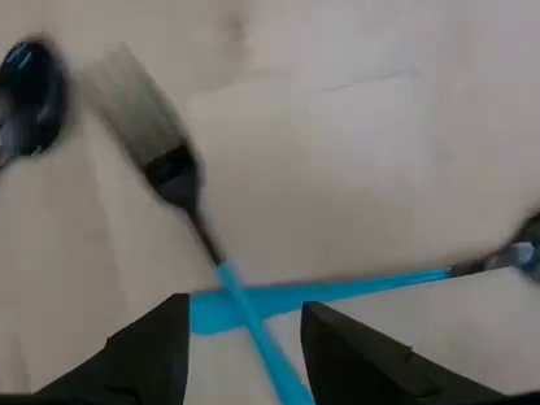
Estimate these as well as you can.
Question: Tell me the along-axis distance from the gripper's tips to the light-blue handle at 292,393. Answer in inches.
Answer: 2.3 in

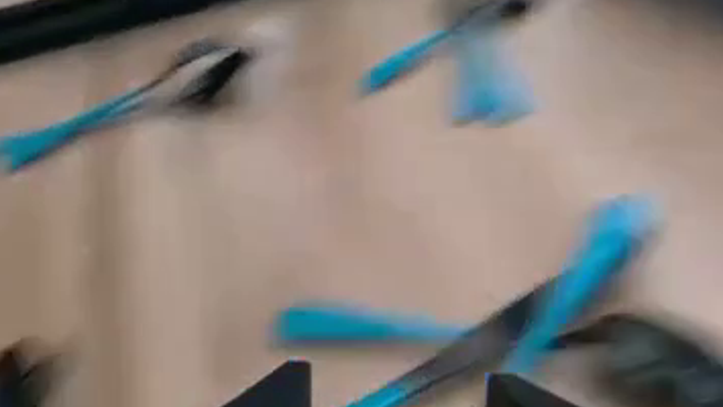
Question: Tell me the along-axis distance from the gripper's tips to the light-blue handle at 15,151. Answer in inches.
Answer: 13.5 in

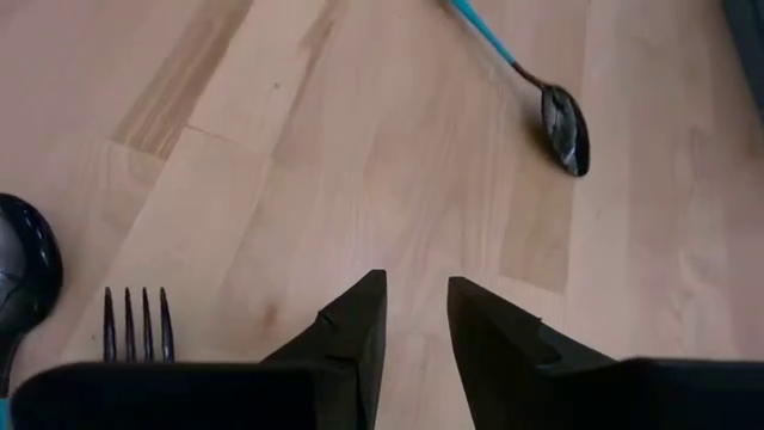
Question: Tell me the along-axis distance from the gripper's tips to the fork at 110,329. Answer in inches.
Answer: 1.4 in

